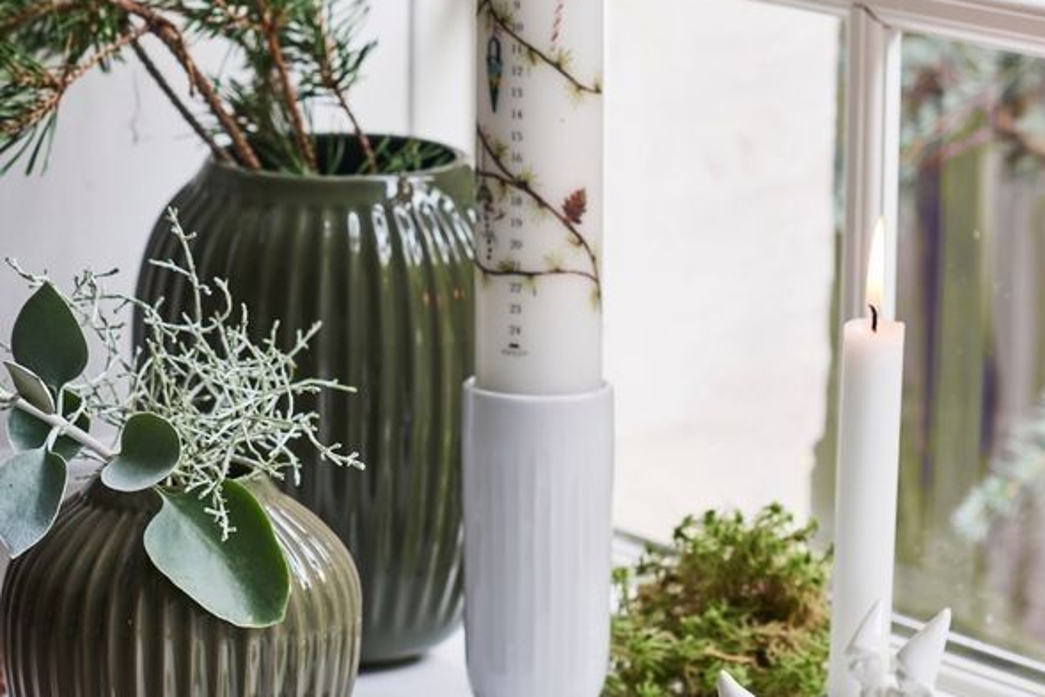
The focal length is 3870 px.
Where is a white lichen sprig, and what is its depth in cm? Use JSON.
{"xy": [226, 389], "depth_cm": 153.0}
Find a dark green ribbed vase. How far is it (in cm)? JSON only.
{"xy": [369, 346], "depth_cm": 161.4}
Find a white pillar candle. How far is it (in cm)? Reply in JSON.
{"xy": [542, 86], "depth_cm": 154.4}
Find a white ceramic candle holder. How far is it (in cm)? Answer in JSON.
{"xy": [543, 596], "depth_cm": 156.9}
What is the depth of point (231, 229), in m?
1.623
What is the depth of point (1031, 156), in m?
1.675
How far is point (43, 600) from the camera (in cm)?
146.6
